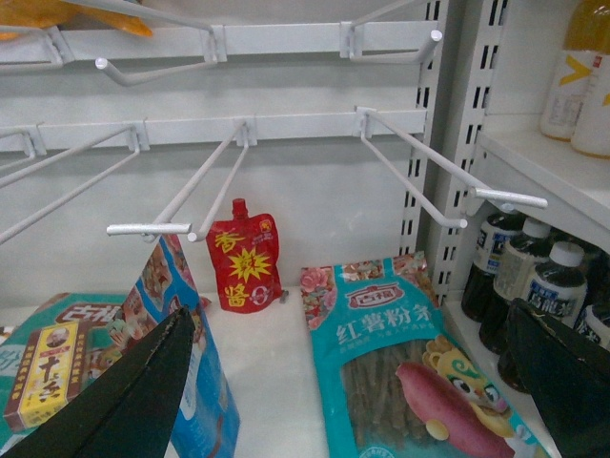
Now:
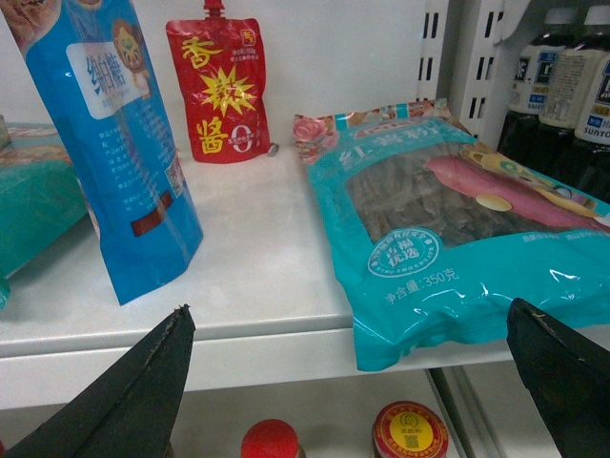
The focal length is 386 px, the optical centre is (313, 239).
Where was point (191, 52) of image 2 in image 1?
[221, 242]
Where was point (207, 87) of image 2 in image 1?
[233, 263]
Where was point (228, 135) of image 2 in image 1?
[249, 295]
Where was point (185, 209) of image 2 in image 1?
[229, 414]
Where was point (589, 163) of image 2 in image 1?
hidden
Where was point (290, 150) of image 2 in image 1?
[297, 292]
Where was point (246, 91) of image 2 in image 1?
[263, 261]
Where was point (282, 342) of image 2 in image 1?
out of view
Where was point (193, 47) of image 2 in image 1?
[223, 238]
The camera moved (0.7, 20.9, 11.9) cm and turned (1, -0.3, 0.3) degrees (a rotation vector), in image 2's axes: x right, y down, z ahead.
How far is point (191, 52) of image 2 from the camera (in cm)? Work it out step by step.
Same point in image 1: (221, 242)
Lens distortion: small
Without the rotation = (221, 242) rotated by (-1, 0.3, -0.3) degrees = (223, 249)
Shift in y = 249 − 52 = 197 px
Pixels from centre = 249 − 239 = 10 px
Depth = (focal length × move down − pixels from centre × move ahead) / shift = (386 × 20.9 − 10 × 11.9) / 197 = (8067.4 − 119) / 197 = 7948.4 / 197 = 40.3 cm
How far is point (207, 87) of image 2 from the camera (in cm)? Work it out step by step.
Same point in image 1: (233, 263)
Lens distortion: small
Without the rotation = (233, 263) rotated by (-1, 0.3, -0.3) degrees = (235, 270)
Shift in y = 270 − 87 = 183 px
Pixels from centre = 270 − 239 = 31 px
Depth = (focal length × move down − pixels from centre × move ahead) / shift = (386 × 20.9 − 31 × 11.9) / 183 = (8067.4 − 368.9) / 183 = 7698.5 / 183 = 42.1 cm
